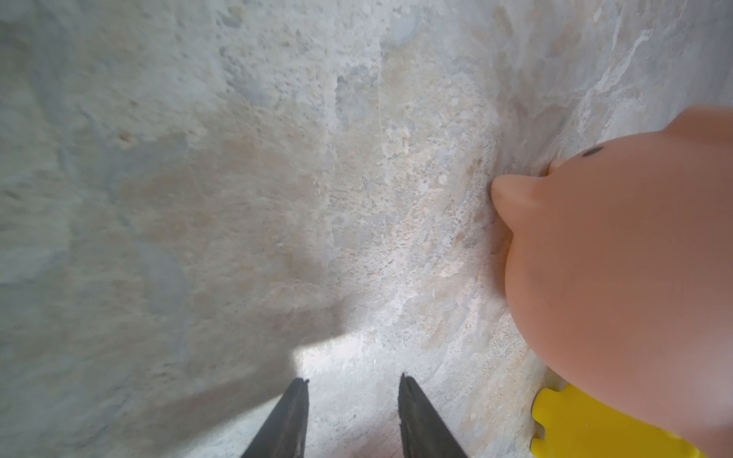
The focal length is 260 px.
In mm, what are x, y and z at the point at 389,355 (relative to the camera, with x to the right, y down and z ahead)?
(16, 51, 120)

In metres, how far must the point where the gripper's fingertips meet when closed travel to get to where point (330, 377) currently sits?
0.014

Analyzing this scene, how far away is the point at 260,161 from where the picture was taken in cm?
7.7

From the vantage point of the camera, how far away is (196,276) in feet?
0.244

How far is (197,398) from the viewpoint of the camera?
81 millimetres

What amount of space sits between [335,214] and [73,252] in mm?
68

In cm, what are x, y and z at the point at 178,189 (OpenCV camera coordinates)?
(-4.7, -1.3, 6.8)

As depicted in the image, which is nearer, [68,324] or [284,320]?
[68,324]

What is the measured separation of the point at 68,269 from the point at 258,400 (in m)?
0.065

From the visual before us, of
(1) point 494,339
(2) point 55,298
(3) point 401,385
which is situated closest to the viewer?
(2) point 55,298

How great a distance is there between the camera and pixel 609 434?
0.185 meters

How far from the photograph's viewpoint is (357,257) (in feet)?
0.330

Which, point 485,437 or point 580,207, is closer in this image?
point 580,207

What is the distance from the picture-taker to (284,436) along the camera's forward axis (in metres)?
0.066

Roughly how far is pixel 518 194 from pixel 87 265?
0.504 ft

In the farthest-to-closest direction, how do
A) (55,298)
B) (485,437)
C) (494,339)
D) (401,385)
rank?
(485,437)
(494,339)
(401,385)
(55,298)

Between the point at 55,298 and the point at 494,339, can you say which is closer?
the point at 55,298

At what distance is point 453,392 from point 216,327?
5.55 inches

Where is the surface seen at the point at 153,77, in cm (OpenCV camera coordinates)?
(-4.8, -3.7, 6.2)

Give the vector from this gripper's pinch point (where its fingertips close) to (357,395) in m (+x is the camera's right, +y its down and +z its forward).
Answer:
(0.001, 0.014, 0.019)

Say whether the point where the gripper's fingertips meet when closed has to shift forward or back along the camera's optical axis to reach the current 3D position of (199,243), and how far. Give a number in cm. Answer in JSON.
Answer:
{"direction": "back", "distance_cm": 2.2}

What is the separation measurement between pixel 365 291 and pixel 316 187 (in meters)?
0.045

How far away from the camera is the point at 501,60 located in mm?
120

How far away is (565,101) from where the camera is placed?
0.155 metres

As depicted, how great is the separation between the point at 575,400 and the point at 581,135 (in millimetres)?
192

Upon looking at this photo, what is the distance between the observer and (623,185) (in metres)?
0.089

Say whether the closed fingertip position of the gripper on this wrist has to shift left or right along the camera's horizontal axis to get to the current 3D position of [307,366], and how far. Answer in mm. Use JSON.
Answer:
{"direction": "left", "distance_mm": 18}
